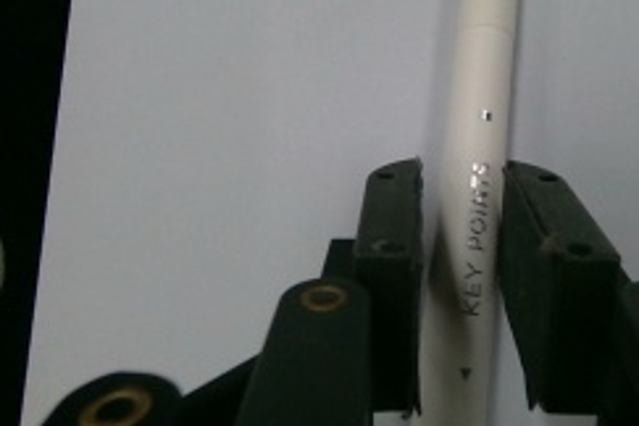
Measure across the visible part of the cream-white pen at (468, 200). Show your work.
Actual size ≈ 1.0 cm
Edge pixels: (437, 198), (500, 204)
Size in the image = √((500 − 437)² + (204 − 198)²) = 63 px
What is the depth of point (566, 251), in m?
0.07
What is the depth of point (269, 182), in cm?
12.2
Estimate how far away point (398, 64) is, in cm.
12.9
